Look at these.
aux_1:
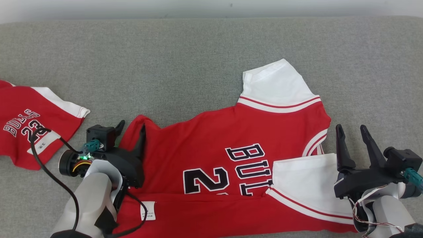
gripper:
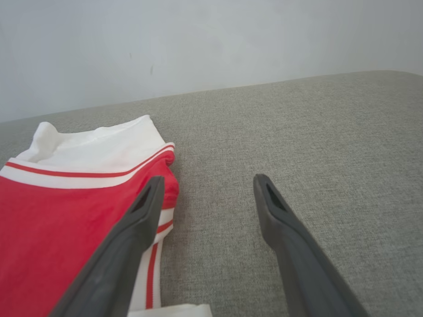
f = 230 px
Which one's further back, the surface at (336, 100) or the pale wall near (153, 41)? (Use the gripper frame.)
The pale wall near (153, 41).
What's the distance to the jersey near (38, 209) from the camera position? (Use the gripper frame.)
6.1 inches.
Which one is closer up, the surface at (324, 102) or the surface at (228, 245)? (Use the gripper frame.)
The surface at (228, 245).
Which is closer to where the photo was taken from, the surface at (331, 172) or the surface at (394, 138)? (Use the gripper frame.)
The surface at (331, 172).
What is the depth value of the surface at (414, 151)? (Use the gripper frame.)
6.8 inches.
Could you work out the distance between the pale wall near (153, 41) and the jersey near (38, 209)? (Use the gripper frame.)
14.8 inches.
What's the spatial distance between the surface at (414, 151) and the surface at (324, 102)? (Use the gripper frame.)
4.1 inches.
